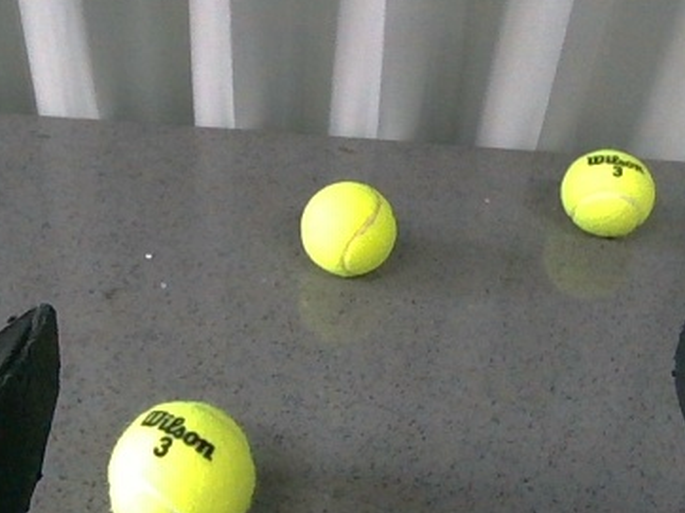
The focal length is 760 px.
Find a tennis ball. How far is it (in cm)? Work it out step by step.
Location: (180, 476)
Endpoints: (108, 478), (256, 478)
Span in the image = 256 - 108 = 148 px
Actual span ≈ 6.7 cm
Distance = focal length · actual span / span in the image = 760 · 6.7 / 148 = 34.4 cm
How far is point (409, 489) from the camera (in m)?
0.391
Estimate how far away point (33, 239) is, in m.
0.559
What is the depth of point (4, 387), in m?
0.082
